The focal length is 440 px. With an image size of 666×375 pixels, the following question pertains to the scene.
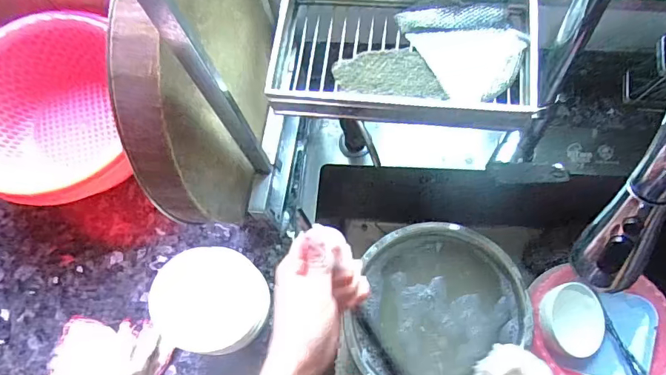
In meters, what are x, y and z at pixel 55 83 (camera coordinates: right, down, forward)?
(-0.377, -0.140, 0.665)

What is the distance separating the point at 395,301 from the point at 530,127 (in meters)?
0.324

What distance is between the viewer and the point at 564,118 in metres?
0.605

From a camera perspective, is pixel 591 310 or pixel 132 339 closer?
pixel 132 339

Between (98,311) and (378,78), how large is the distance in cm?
46.2

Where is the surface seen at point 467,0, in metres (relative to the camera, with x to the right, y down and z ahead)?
(0.147, -0.200, 0.480)

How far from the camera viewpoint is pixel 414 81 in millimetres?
464

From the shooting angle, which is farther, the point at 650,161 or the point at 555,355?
the point at 555,355

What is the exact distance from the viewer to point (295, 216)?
0.612 metres

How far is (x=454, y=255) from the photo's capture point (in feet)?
2.302

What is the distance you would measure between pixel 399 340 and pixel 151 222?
39.2cm

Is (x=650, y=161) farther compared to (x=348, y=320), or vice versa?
(x=348, y=320)

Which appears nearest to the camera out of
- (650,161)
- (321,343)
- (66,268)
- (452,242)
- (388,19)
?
(650,161)

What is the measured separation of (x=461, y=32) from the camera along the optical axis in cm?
48.3

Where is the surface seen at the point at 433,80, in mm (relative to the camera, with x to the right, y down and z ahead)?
(107, -110, 462)

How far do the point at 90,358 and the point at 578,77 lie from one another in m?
0.732

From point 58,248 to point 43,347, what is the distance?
0.131 m

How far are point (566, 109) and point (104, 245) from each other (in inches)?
26.25

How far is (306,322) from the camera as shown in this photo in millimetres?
341

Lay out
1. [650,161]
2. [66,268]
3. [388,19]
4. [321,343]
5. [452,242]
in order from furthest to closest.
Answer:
[452,242], [66,268], [388,19], [321,343], [650,161]

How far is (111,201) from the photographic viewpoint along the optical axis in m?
0.647

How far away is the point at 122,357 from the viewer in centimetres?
54.2

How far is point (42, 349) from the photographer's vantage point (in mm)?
586
